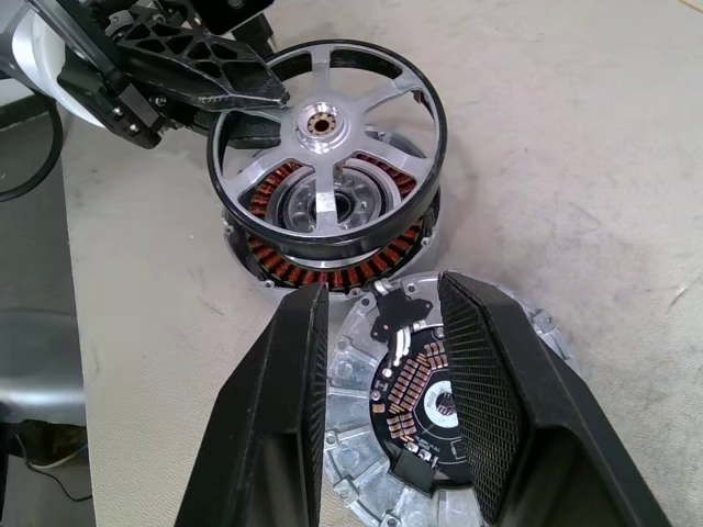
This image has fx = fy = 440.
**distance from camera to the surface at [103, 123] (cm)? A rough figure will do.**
16

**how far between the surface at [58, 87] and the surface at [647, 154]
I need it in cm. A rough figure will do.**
25

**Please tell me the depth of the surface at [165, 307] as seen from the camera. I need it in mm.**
199

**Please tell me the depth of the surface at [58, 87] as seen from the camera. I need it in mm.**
154

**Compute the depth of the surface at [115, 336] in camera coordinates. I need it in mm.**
198

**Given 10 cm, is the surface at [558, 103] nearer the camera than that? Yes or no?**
No.

